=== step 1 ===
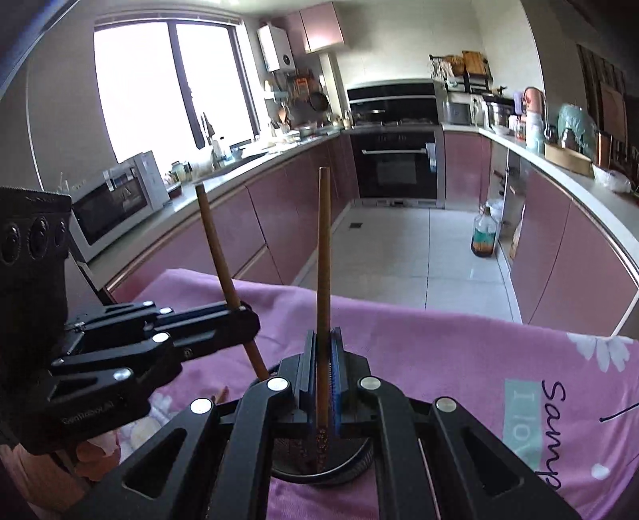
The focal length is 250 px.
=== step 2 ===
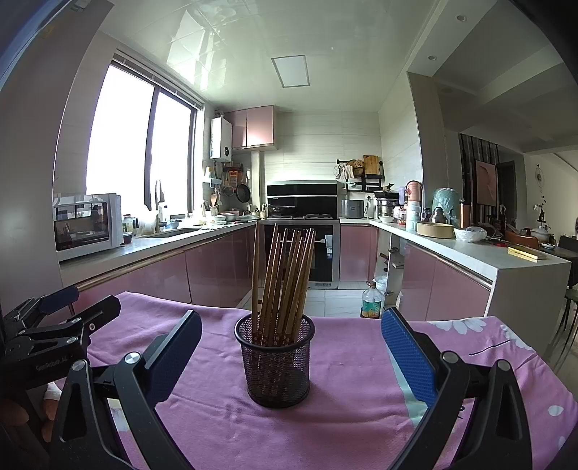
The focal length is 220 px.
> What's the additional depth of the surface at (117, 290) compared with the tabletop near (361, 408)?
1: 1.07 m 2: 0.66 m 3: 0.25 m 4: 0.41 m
4
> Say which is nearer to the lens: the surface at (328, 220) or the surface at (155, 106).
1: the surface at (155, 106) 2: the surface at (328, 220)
1
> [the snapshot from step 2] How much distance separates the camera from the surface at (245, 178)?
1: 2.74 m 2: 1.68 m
1
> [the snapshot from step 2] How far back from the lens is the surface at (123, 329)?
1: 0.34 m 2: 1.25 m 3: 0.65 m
1
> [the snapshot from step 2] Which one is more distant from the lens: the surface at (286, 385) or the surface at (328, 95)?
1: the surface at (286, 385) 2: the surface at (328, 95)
2
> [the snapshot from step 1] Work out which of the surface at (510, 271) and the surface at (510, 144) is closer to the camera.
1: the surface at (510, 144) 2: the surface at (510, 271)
1
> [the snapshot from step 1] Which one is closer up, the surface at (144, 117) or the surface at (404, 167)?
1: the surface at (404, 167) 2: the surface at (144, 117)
2
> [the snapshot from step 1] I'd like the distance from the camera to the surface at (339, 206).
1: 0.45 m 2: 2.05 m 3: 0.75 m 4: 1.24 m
2
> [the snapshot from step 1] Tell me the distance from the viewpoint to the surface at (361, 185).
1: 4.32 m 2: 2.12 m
2
